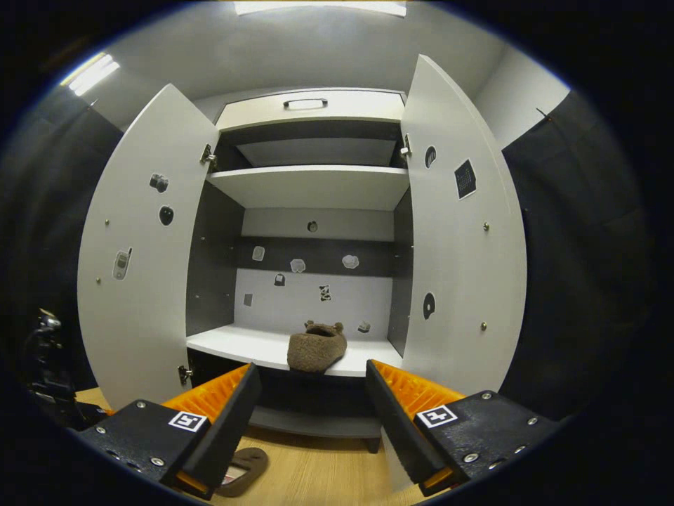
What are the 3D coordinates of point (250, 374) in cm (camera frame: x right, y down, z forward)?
(-5.5, 9.3, 12.2)

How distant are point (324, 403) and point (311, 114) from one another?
89.3cm

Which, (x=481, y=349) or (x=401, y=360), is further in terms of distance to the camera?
(x=401, y=360)

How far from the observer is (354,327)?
67.3 centimetres

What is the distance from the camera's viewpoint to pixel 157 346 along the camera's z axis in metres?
0.299

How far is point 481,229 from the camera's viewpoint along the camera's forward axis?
185 millimetres

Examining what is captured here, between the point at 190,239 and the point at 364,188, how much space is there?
1.466 ft

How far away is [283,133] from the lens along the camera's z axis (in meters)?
0.513

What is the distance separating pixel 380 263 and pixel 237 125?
2.047 ft

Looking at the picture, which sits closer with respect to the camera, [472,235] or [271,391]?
[472,235]

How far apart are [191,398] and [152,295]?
0.351 m

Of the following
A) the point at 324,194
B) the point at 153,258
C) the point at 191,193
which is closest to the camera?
the point at 153,258

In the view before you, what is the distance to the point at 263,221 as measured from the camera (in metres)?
0.735

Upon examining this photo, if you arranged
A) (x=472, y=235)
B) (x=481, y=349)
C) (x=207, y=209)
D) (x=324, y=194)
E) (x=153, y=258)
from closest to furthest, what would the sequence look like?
(x=481, y=349) → (x=472, y=235) → (x=153, y=258) → (x=207, y=209) → (x=324, y=194)

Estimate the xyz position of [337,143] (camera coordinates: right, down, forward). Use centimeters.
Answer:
(1.0, -35.8, 57.4)

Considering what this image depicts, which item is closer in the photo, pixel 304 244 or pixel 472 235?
pixel 472 235

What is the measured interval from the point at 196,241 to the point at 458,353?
21.93 inches

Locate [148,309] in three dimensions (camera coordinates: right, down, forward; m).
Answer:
(-0.341, 0.118, 0.290)

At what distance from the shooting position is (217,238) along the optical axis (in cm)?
56.4

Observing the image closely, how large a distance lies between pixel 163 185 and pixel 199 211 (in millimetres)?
149

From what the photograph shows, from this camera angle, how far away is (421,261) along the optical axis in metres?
0.363

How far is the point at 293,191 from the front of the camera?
22.93 inches

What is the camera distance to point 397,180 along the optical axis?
488 millimetres
